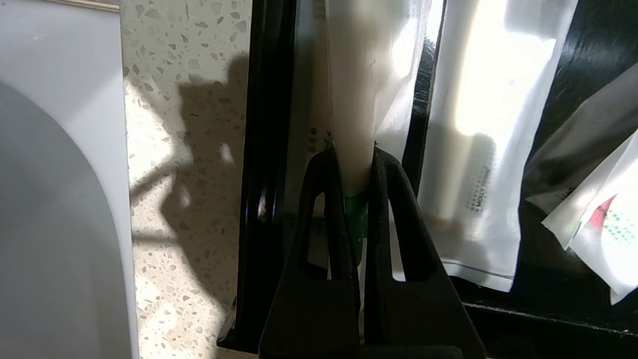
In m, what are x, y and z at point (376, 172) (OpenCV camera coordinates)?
(0.017, -0.002, 0.113)

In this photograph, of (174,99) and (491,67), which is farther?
(174,99)

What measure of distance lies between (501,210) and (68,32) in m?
0.432

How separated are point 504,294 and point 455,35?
0.388 feet

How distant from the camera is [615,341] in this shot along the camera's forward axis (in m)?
0.168

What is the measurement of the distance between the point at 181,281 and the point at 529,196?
0.554 feet

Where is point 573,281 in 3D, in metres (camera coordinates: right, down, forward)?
(0.112, 0.045, 0.166)

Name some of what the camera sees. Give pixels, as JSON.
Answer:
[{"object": "green-labelled packet", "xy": [357, 81]}]

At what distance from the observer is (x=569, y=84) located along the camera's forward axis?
0.133m

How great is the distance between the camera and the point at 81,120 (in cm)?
41.1

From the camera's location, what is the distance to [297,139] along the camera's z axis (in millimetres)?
144

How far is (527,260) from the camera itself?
0.166 metres

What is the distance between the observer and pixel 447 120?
0.436ft

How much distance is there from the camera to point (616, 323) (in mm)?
171

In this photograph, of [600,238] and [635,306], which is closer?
[600,238]

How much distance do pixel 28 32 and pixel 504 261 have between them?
1.557 ft

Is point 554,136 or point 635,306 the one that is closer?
point 554,136

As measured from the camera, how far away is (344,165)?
11.6cm
